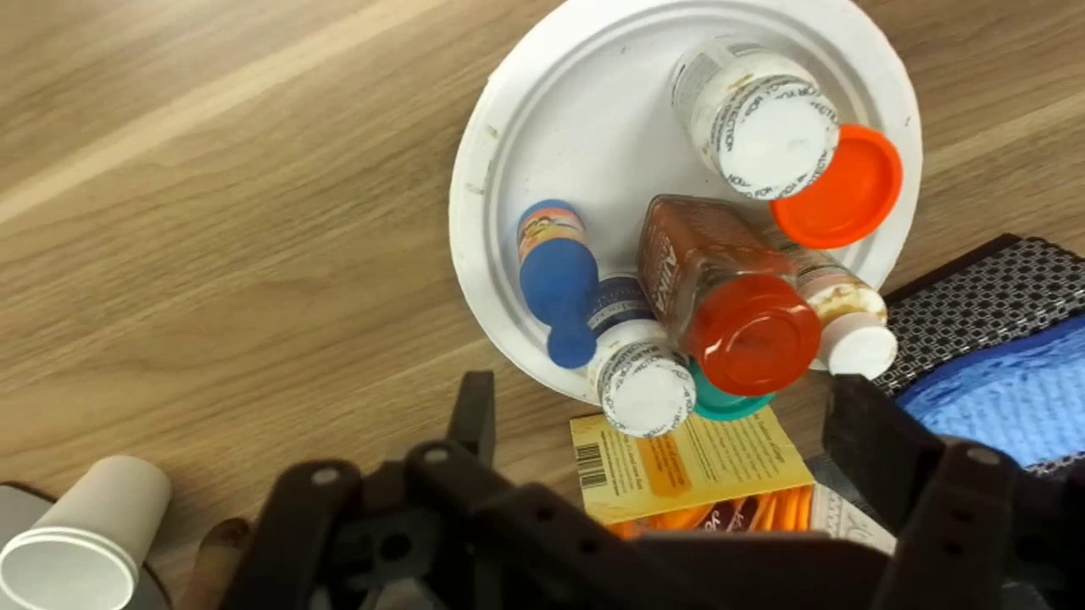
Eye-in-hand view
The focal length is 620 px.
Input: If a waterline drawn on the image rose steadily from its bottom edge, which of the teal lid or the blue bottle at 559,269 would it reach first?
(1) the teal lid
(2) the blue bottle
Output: 1
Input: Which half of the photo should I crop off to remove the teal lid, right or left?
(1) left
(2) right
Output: 2
